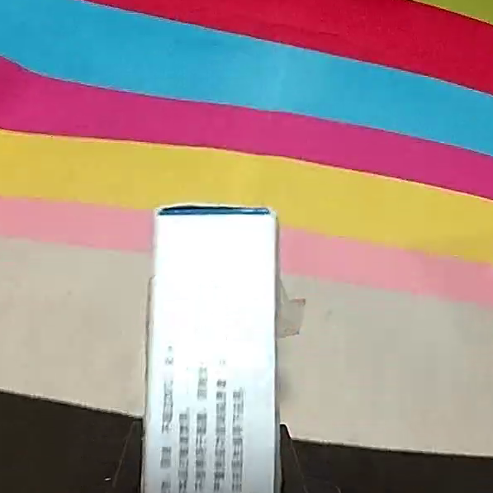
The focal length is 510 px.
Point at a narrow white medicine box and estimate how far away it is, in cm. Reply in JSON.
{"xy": [214, 386], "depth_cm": 9.9}
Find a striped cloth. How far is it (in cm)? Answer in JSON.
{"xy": [131, 64], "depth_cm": 24.6}
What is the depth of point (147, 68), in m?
0.246
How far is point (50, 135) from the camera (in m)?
0.217
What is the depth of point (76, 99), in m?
0.231
